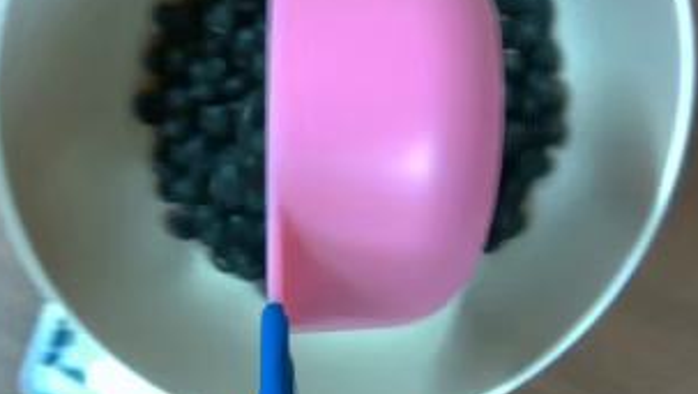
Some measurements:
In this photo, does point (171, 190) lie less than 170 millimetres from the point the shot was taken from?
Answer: No.
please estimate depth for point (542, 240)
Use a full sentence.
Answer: Point (542, 240) appears at a camera distance of 203 millimetres.
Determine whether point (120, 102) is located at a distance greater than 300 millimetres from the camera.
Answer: No.
